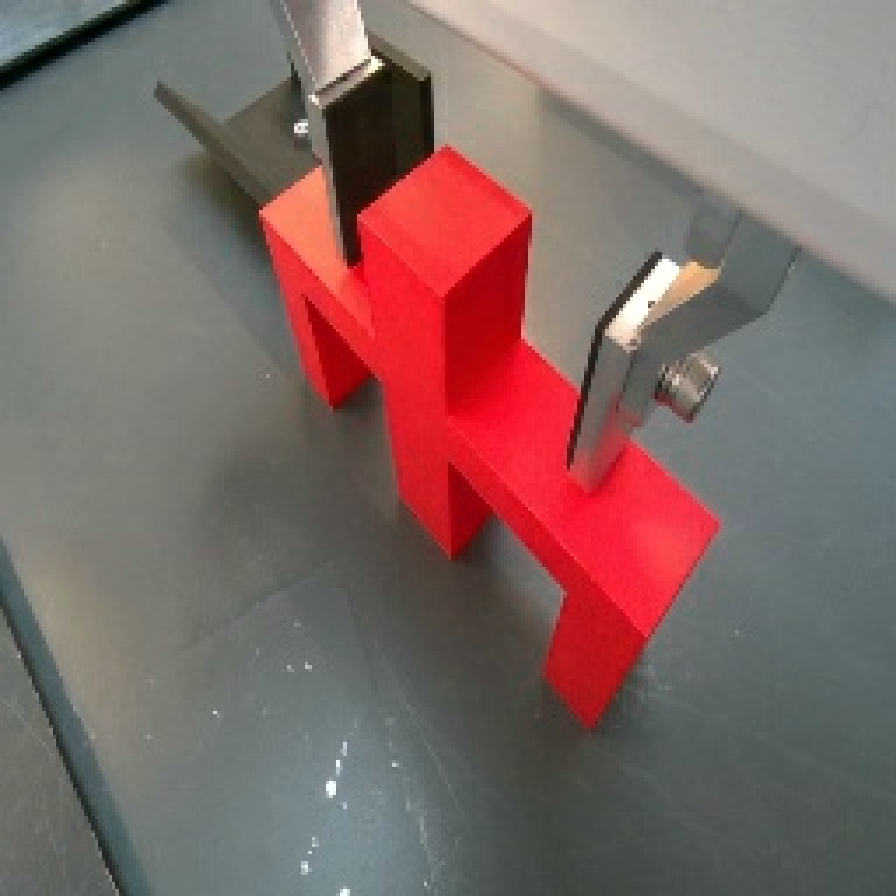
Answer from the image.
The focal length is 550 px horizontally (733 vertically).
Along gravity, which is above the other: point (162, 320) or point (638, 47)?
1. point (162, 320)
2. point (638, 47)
2
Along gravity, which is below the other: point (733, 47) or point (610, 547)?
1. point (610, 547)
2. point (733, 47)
1
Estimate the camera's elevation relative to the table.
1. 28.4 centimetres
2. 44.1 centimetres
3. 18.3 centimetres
3
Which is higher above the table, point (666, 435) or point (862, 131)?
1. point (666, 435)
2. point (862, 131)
2
